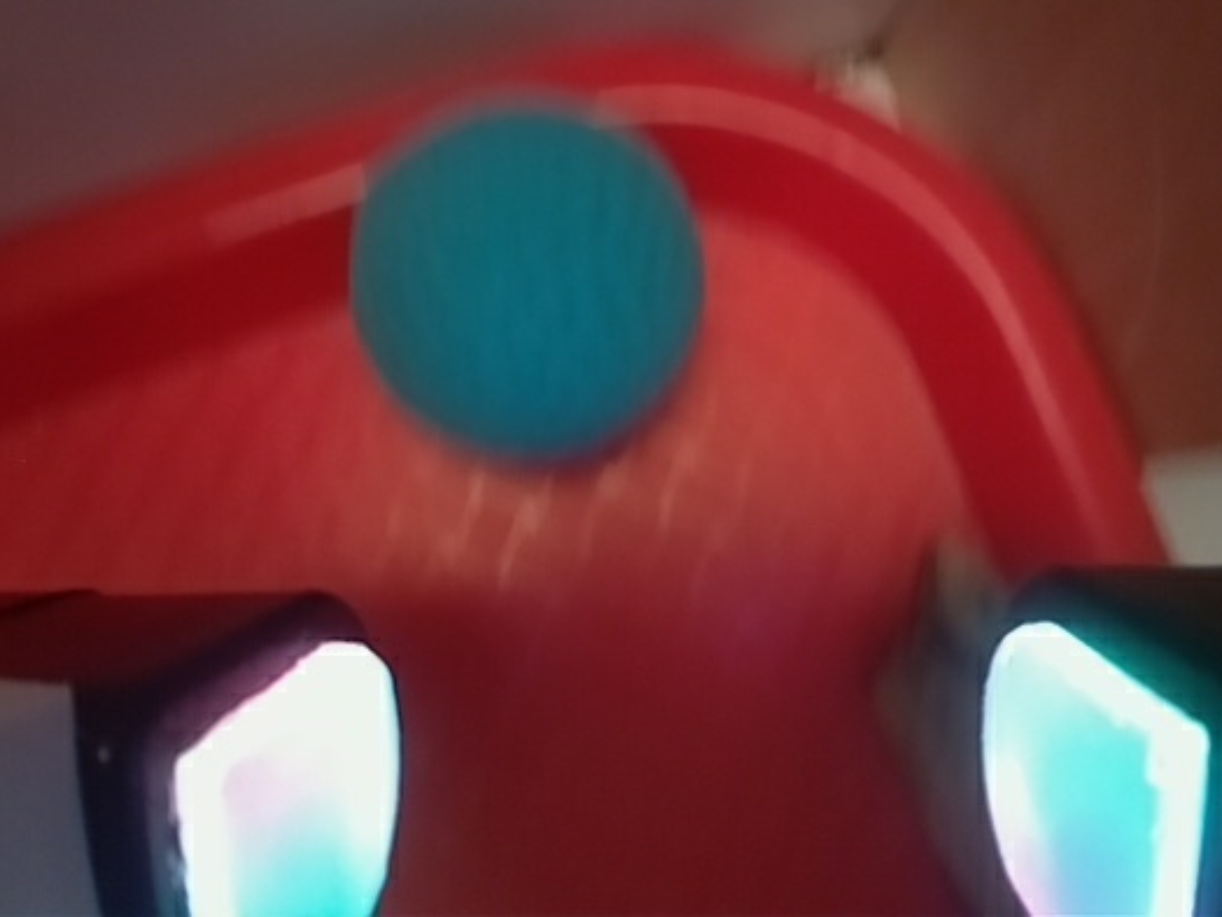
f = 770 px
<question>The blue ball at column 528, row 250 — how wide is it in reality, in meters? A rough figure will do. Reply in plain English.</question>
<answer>For the blue ball at column 528, row 250, the width is 0.04 meters.</answer>
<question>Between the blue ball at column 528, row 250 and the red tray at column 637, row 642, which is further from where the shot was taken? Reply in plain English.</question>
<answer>When the red tray at column 637, row 642 and the blue ball at column 528, row 250 are compared by camera distance, the farther is the red tray.</answer>
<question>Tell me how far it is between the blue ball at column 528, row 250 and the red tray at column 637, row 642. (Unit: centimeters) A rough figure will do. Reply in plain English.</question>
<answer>Between the blue ball at column 528, row 250 and the red tray at column 637, row 642, the distance is 6 centimeters.</answer>
